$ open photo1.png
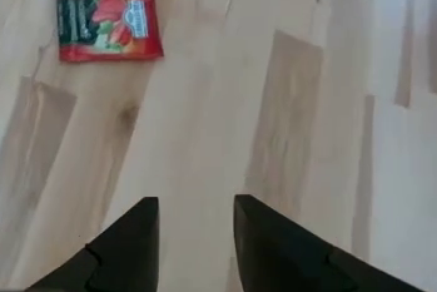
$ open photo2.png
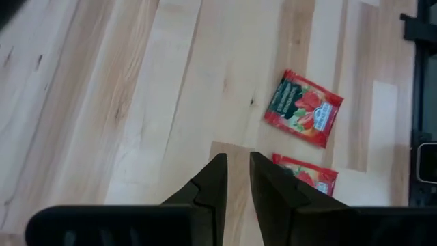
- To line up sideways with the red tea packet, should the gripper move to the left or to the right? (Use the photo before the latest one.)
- left
